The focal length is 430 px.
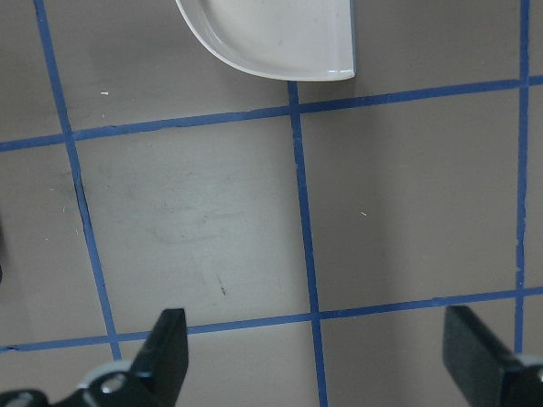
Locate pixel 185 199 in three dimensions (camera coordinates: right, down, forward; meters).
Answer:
(-0.094, -0.004, 0.470)

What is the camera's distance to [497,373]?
10.7cm

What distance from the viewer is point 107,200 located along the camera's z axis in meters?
0.471

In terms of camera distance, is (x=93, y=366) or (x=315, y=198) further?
(x=93, y=366)

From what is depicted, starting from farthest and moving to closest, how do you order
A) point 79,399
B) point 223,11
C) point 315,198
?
point 315,198 → point 223,11 → point 79,399

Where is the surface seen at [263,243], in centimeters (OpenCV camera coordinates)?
(-0.9, 4.5, 48.0)

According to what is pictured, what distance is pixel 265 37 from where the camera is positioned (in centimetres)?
42.9

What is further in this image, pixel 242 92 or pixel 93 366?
pixel 93 366

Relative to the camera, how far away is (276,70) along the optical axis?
432 millimetres

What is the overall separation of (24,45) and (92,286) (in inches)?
10.44

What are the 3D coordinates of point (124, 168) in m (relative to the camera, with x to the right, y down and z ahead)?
(-0.158, -0.037, 0.463)

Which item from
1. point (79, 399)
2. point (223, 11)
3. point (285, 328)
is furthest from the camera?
point (285, 328)

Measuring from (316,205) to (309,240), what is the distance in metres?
0.041

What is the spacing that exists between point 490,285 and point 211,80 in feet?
1.275

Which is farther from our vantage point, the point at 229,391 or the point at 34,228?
the point at 229,391

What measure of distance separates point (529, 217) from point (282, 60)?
322 mm

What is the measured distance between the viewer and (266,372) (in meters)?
0.517

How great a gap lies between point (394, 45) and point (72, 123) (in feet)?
1.121

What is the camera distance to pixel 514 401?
8.1cm

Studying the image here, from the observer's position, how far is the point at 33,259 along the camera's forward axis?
487 millimetres

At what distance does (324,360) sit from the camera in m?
0.513

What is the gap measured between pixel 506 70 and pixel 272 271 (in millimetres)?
327

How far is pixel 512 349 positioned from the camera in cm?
50.6
